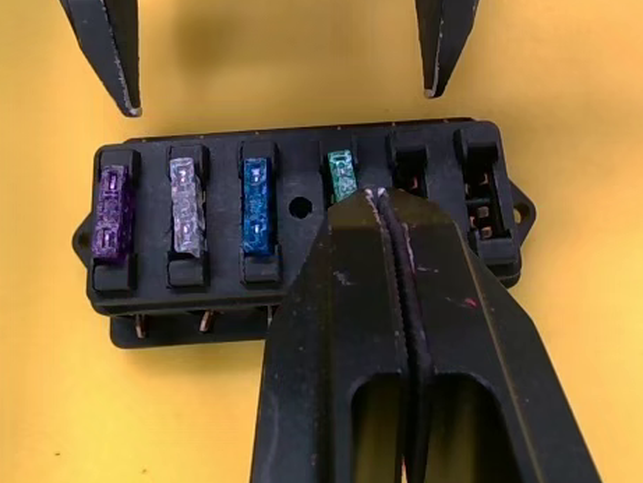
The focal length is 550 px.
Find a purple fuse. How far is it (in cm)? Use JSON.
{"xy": [112, 233], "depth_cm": 11.3}
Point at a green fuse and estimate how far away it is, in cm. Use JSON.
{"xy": [338, 159], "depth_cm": 11.9}
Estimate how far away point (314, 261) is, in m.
0.071
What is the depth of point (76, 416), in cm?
12.5
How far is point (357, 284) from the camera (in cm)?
6.5
